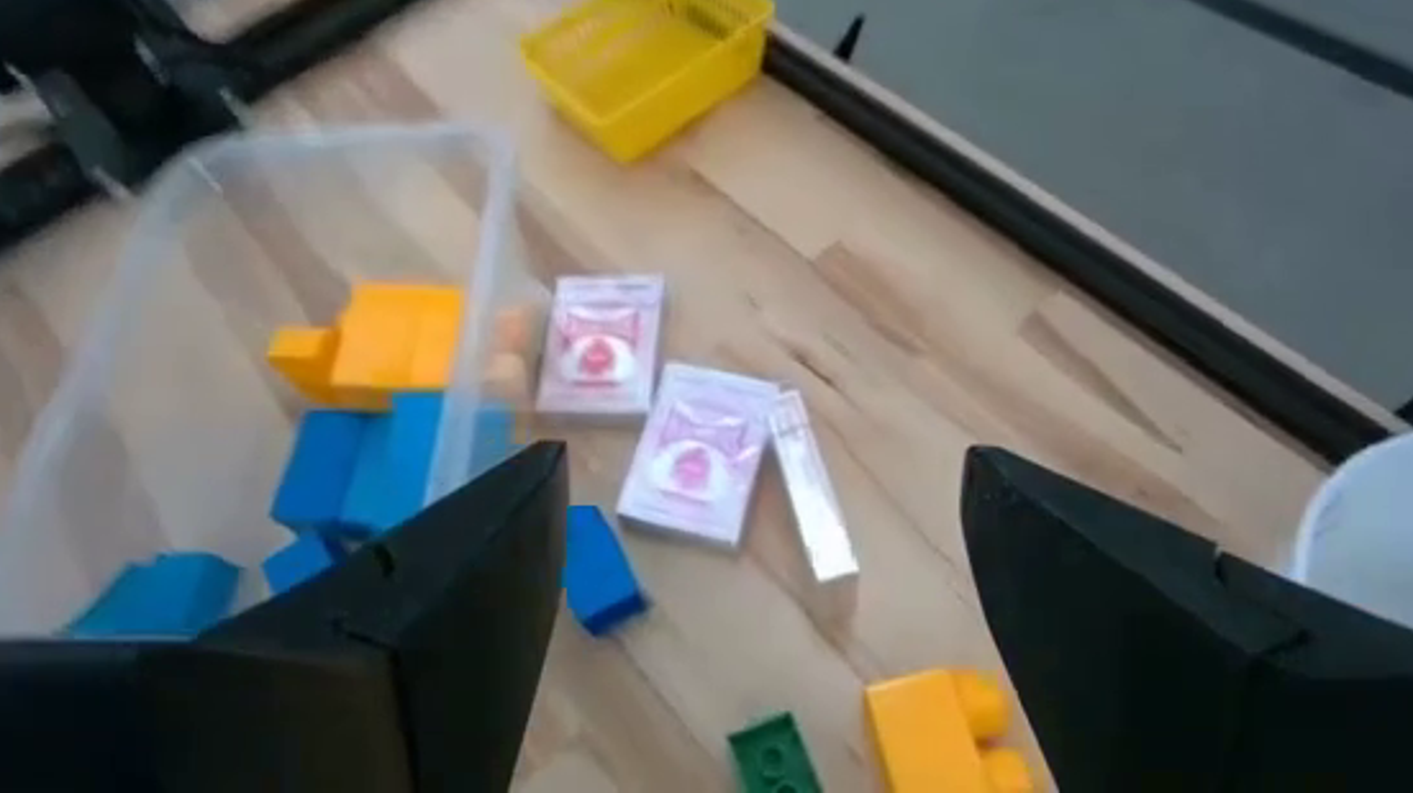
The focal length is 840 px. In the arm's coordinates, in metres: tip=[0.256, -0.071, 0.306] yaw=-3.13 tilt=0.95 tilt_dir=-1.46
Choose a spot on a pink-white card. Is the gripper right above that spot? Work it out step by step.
Pink-white card: at (693, 473)
Spot straight below the gripper: (812, 759)
Offset right in the image ≈ -0.051 m
Offset up in the image ≈ 0.136 m
Image right, in the arm's axes = (cos(yaw), sin(yaw)) = (cos(-3.13), sin(-3.13)) = (-1.000, -0.012)
Image up, in the arm's axes = (-sin(yaw), cos(yaw)) = (0.012, -1.000)
Move = offset right × image right + offset up × image up = -0.051 × (-1.000, -0.012) + 0.136 × (0.012, -1.000) = (0.053, -0.135) m
New position = tip + move = (0.256, -0.071) + (0.053, -0.135) = (0.309, -0.206) m
Length of the move = √(0.053² + (-0.135)²) = 0.145 m
Lined up (within 0.02 m)? 0.145 ≥ 0.02, so no
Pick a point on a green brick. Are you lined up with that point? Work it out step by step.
Green brick: at (778, 753)
Spot straight below the gripper: (812, 759)
Offset right in the image ≈ -0.014 m
Offset up in the image ≈ 0.003 m
Image right, in the arm's axes = (cos(yaw), sin(yaw)) = (cos(-3.13), sin(-3.13)) = (-1.000, -0.012)
Image up, in the arm's axes = (-sin(yaw), cos(yaw)) = (0.012, -1.000)
Move = offset right × image right + offset up × image up = -0.014 × (-1.000, -0.012) + 0.003 × (0.012, -1.000) = (0.014, -0.003) m
New position = tip + move = (0.256, -0.071) + (0.014, -0.003) = (0.270, -0.074) m
Length of the move = √(0.014² + (-0.003)²) = 0.014 m
Lined up (within 0.02 m)? 0.014 < 0.02, so yes
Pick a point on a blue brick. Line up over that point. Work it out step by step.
Blue brick: at (316, 476)
Spot straight below the gripper: (812, 759)
Offset right in the image ≈ -0.253 m
Offset up in the image ≈ 0.138 m
Image right, in the arm's axes = (cos(yaw), sin(yaw)) = (cos(-3.13), sin(-3.13)) = (-1.000, -0.012)
Image up, in the arm's axes = (-sin(yaw), cos(yaw)) = (0.012, -1.000)
Move = offset right × image right + offset up × image up = -0.253 × (-1.000, -0.012) + 0.138 × (0.012, -1.000) = (0.255, -0.135) m
New position = tip + move = (0.256, -0.071) + (0.255, -0.135) = (0.511, -0.206) m
Length of the move = √(0.255² + (-0.135)²) = 0.289 m
Lined up before moving (within 0.02 m)? 0.289 ≥ 0.02, so no
